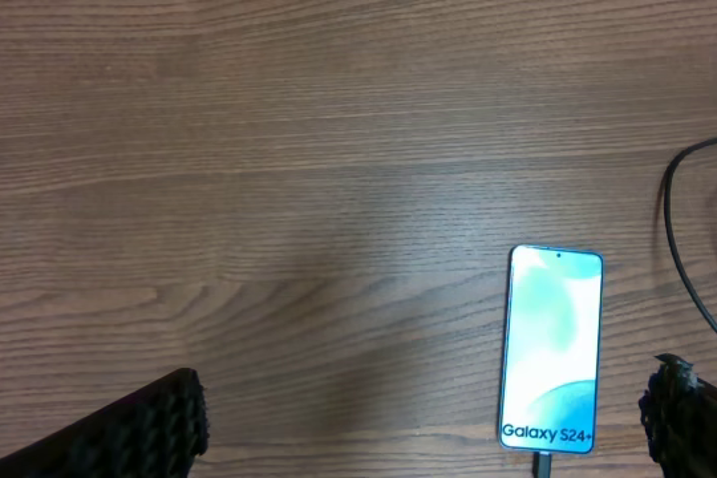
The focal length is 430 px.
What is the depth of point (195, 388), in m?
0.088
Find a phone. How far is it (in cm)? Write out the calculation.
Position in the image: (551, 347)
Endpoints: (545, 452), (557, 250)
Size in pixels = sqrt((557 - 545)^2 + (452 - 250)^2) = 202 px
True size ≈ 15.7 cm
Distance = focal length * true size / size in pixels = 430 * 15.7 / 202 = 33.4 cm
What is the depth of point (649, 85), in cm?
37.7
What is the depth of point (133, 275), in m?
0.339
